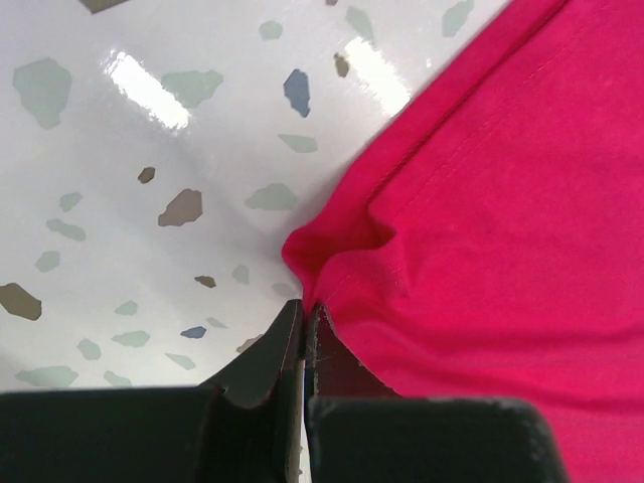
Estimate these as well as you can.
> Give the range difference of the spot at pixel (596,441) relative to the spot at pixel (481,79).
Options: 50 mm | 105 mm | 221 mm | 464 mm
105 mm
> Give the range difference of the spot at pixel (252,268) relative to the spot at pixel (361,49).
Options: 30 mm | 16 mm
30 mm
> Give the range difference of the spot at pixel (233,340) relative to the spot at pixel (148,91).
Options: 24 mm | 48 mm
48 mm
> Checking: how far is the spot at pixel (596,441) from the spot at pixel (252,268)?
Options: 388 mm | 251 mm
251 mm
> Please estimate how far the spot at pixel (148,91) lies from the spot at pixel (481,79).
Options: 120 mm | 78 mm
120 mm
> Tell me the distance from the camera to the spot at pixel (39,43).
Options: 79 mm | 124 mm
124 mm
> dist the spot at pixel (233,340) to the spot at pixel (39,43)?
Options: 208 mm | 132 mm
132 mm
